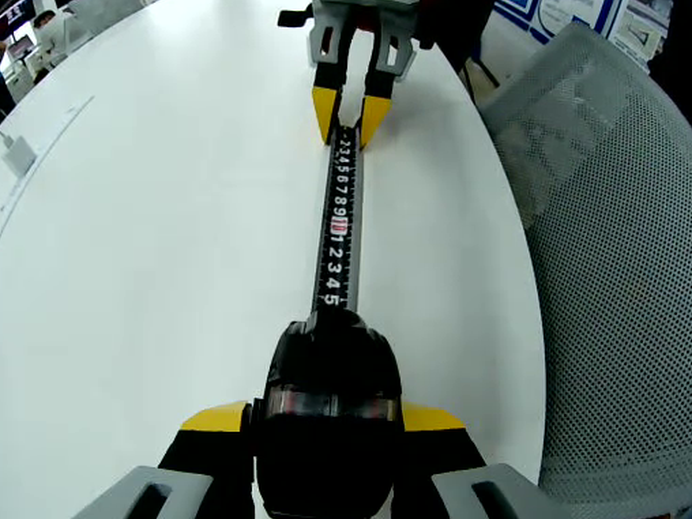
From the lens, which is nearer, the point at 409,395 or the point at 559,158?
the point at 409,395

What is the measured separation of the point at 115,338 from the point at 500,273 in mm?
278

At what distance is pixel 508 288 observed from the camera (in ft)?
0.627

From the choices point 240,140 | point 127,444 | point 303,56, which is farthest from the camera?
point 303,56

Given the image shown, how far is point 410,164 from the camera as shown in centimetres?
23.6

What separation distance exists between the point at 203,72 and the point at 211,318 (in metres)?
0.333

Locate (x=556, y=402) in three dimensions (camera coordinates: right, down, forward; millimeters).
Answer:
(172, 114, 167)

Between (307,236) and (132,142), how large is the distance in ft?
0.745

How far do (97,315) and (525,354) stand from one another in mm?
305

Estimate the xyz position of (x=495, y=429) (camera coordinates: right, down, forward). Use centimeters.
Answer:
(9.7, 10.8, 14.4)

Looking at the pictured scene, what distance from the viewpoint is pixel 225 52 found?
1.073ft

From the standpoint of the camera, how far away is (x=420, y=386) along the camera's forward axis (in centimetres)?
15.5

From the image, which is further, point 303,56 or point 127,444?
point 303,56

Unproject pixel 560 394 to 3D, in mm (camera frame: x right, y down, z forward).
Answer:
(175, 107, 168)

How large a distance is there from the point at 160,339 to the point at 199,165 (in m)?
0.146

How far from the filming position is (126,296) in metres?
0.157

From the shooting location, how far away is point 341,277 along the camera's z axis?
0.179 metres

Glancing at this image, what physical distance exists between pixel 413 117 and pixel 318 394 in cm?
27.8

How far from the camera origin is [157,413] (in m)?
0.128

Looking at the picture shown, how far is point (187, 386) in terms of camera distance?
0.139 metres

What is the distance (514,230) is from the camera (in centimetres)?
21.7

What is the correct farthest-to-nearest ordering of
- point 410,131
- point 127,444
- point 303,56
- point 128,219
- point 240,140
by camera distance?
point 303,56, point 410,131, point 240,140, point 128,219, point 127,444
